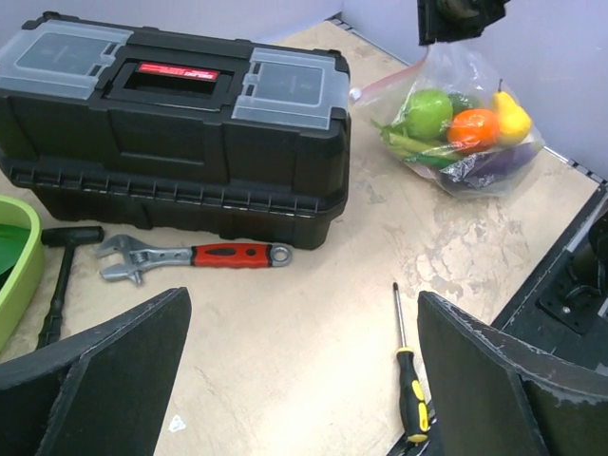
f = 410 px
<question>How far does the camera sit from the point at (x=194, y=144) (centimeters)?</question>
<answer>45.1 cm.</answer>
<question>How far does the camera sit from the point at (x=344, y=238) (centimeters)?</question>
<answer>60.5 cm.</answer>
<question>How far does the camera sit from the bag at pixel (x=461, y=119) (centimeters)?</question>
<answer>63.1 cm.</answer>
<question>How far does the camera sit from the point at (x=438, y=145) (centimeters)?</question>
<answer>65.2 cm.</answer>
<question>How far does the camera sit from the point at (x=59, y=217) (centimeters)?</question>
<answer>58.1 cm.</answer>
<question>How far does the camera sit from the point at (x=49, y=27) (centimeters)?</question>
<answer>50.5 cm.</answer>
